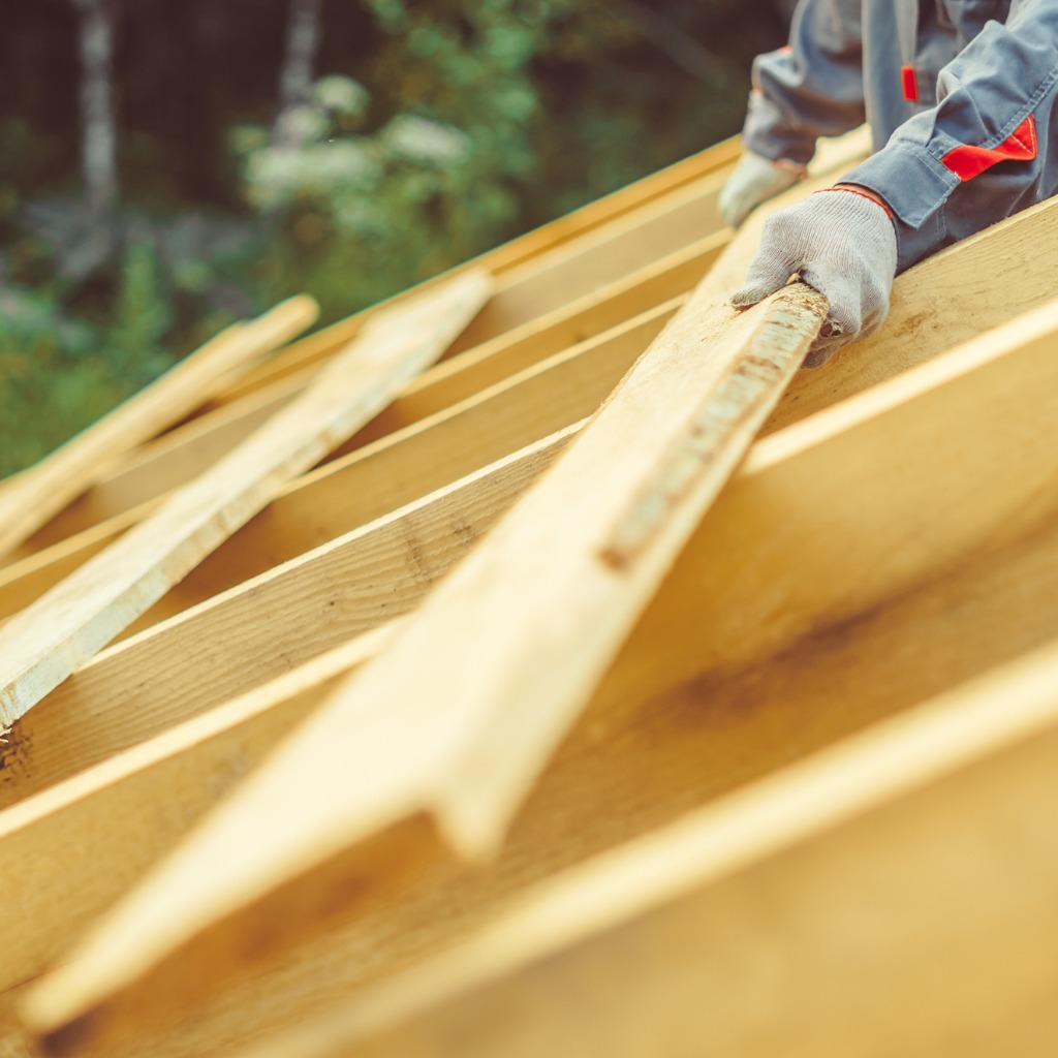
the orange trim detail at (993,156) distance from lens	1.33 meters
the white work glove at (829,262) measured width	0.12 meters
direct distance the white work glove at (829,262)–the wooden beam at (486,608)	0.49 meters
